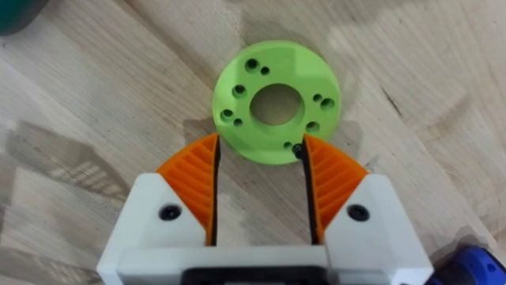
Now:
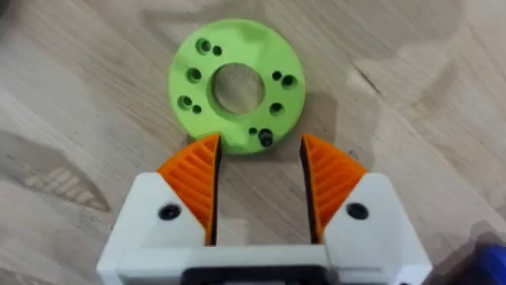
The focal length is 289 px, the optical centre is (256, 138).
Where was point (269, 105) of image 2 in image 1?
[306, 123]
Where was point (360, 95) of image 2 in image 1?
[384, 116]
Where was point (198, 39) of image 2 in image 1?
[249, 59]
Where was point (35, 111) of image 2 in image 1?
[67, 107]
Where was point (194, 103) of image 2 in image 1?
[235, 116]
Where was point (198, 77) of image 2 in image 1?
[244, 93]
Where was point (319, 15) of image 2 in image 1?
[360, 42]
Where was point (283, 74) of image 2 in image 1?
[323, 97]
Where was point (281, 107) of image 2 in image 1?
[316, 125]
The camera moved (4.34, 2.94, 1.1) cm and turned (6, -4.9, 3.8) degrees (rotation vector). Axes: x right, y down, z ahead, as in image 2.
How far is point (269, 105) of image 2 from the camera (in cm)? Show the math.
Same point in image 1: (306, 123)
Lens distortion: small
With the camera's turn undone = (306, 123) rotated by (-6, 4.9, -3.8) degrees = (332, 149)
Disparity in x = 332 - 269 = 63 px
Pixels from centre = 332 - 256 = 76 px
Depth = (focal length × move right - pixels from centre × move ahead) / disparity = (289 × 4.34 - 76 × 1.1) / 63 = (1254.26 - 83.6) / 63 = 1170.66 / 63 = 18.6 cm
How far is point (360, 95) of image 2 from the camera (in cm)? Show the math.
Same point in image 1: (384, 116)
Lens distortion: small
With the camera's turn undone = (384, 116) rotated by (-6, 4.9, -3.8) degrees = (413, 136)
Disparity in x = 413 - 360 = 53 px
Pixels from centre = 413 - 256 = 157 px
Depth = (focal length × move right - pixels from centre × move ahead) / disparity = (289 × 4.34 - 157 × 1.1) / 53 = (1254.26 - 172.7) / 53 = 1081.56 / 53 = 20.4 cm
